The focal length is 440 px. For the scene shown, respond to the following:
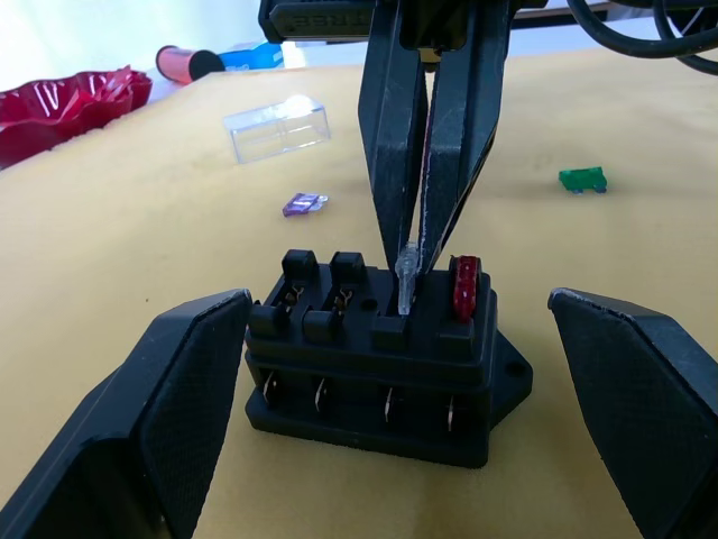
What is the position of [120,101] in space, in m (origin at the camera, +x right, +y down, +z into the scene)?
(-0.242, -0.162, 0.453)

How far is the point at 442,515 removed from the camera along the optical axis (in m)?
0.097

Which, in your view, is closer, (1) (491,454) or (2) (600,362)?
(2) (600,362)

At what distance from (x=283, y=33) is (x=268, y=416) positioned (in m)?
0.136

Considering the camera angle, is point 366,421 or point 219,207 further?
point 219,207

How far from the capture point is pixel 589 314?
0.085 m

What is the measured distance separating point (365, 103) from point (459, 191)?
0.112ft

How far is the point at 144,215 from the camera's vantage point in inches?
9.98

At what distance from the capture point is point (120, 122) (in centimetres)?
44.6

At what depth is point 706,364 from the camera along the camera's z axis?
63 millimetres

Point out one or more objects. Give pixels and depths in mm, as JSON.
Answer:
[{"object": "grey fuse", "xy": [406, 274], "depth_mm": 115}, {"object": "fuse box", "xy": [376, 372], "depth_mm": 110}, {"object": "seated red fuse", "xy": [465, 288], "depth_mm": 106}]

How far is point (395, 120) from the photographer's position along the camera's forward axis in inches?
4.33

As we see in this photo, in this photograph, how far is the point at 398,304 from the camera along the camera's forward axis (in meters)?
0.116

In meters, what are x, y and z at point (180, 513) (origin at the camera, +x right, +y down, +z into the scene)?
(-0.026, 0.038, 0.064)

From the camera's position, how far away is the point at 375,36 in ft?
0.390

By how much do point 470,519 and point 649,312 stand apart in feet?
0.192

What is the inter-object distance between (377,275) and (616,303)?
0.060 meters
